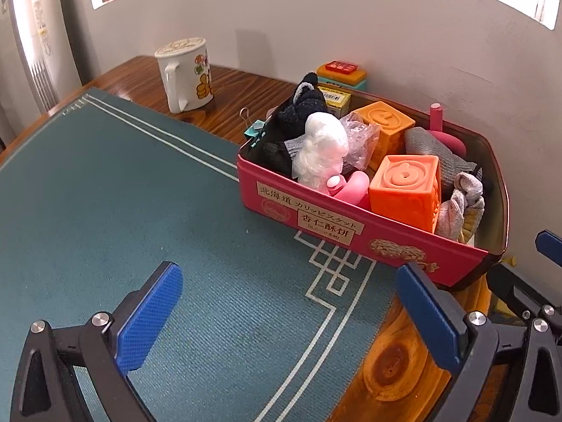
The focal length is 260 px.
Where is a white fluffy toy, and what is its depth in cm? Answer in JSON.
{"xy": [323, 150], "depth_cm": 19.9}
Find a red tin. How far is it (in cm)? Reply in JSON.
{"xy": [353, 228], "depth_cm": 19.0}
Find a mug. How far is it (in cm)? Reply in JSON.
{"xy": [186, 80], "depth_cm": 34.0}
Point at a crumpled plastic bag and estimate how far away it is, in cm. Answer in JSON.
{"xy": [359, 139], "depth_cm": 21.4}
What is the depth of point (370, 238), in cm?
18.9
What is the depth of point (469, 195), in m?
0.187
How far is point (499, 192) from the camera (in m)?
0.191
